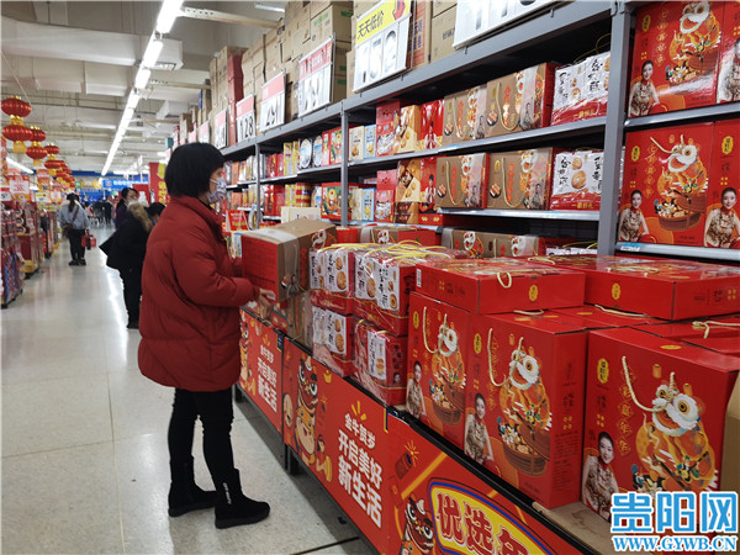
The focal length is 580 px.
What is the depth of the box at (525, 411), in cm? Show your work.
Opposite edges: (541, 314), (533, 499)
True size ≈ 47.2 cm
Size in pixels = √((541 − 533)² + (499 − 314)²) = 185 px
Depth = focal length × true size ÷ size in pixels = 580 × 47.2 ÷ 185 = 148.0 cm
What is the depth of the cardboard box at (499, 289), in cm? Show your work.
Opposite edges: (415, 285), (584, 285)
True size ≈ 51.5 cm
Size in pixels = 584 − 415 = 169 px
Depth = focal length × true size ÷ size in pixels = 580 × 51.5 ÷ 169 = 176.7 cm
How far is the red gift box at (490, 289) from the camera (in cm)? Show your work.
Opposite edges: (415, 285), (584, 285)
True size ≈ 51.5 cm
Size in pixels = 584 − 415 = 169 px
Depth = focal length × true size ÷ size in pixels = 580 × 51.5 ÷ 169 = 176.7 cm
